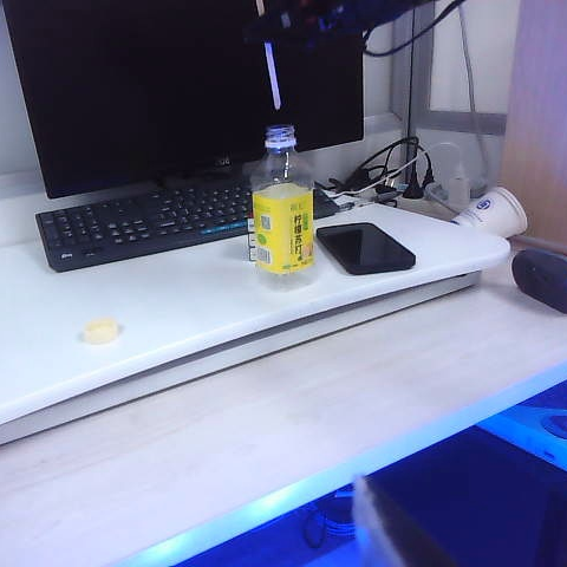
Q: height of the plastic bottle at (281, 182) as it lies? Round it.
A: 0.17 m.
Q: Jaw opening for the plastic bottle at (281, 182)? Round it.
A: 0.06 m.
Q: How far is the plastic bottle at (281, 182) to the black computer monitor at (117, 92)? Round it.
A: 0.33 m.
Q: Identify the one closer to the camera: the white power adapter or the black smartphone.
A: The black smartphone.
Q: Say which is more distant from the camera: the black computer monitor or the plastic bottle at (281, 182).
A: The black computer monitor.
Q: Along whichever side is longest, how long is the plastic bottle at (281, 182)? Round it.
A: 0.17 m.
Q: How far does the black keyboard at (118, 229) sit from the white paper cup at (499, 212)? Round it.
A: 0.53 m.
